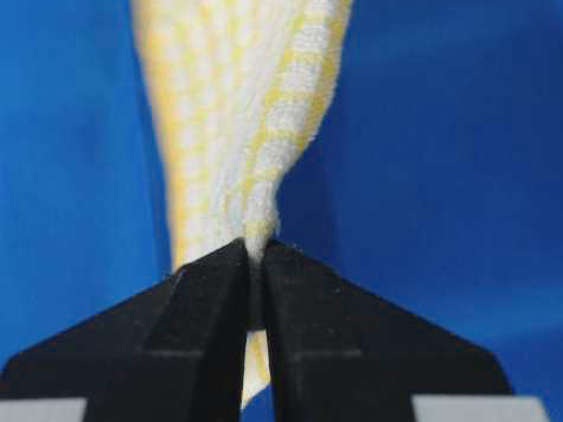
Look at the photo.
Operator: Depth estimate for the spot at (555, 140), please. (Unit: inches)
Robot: approx. 11.8 in
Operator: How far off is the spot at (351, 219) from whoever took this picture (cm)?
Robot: approx. 30.1 cm
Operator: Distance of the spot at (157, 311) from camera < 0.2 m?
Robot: yep
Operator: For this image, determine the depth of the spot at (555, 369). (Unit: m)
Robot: approx. 0.273 m
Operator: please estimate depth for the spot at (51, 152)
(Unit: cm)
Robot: approx. 32.3 cm
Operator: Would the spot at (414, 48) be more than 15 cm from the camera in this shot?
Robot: yep
